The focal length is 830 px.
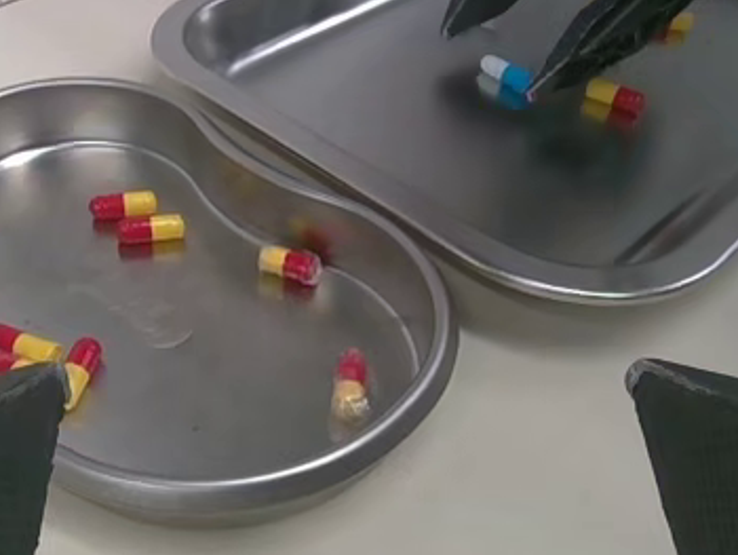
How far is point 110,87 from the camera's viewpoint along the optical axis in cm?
26.9

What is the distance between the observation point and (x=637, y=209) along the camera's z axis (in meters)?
0.275

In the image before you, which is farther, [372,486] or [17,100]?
[17,100]

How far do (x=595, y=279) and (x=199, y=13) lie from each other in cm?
18.1

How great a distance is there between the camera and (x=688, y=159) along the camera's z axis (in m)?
0.298

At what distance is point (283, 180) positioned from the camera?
0.239 m

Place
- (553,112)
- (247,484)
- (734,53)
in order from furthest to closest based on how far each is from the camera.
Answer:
(734,53) > (553,112) > (247,484)

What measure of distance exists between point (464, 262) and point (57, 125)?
0.146 meters

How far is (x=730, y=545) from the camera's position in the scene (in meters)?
0.084

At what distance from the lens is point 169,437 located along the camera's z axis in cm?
19.5

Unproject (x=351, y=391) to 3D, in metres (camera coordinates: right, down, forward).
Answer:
(-0.005, 0.028, 0.201)

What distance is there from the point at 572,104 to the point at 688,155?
4.6 cm

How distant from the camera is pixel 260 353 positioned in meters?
0.218

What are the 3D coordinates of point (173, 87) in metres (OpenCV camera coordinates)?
(-0.072, -0.070, 0.303)

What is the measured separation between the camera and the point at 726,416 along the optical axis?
85 millimetres

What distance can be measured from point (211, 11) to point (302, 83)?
44 millimetres

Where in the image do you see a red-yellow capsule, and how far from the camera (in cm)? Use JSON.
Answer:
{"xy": [614, 98], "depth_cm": 31.8}
